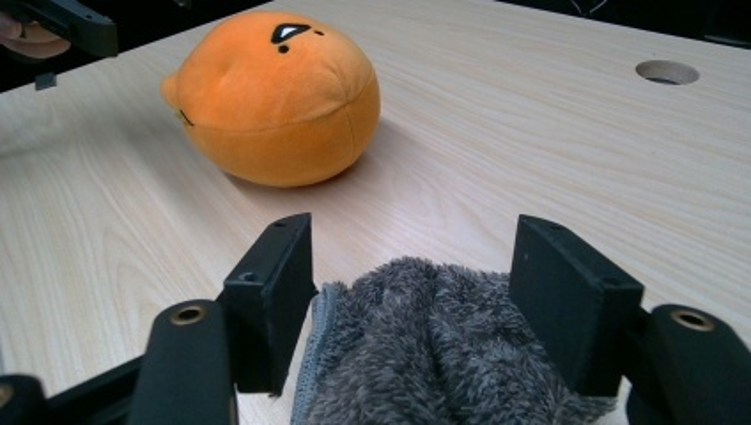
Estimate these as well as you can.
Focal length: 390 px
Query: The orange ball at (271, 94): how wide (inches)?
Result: 4.7 inches
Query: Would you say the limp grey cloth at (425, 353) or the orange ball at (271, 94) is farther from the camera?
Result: the orange ball
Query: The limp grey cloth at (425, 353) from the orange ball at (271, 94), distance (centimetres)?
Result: 16.0 centimetres
